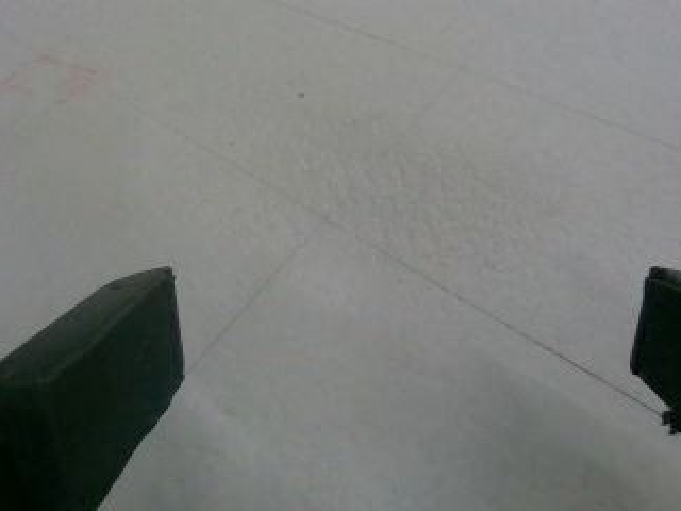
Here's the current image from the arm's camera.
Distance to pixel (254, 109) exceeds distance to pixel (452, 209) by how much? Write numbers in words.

Four centimetres.

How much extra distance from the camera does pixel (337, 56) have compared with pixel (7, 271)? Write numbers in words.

Four centimetres.

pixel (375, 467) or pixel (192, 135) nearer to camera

Pixel (375, 467).

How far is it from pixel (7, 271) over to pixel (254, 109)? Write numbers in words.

Eleven centimetres.

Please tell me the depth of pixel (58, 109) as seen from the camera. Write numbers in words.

Twenty-two centimetres.

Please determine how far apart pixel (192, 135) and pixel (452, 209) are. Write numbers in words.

Eleven centimetres.

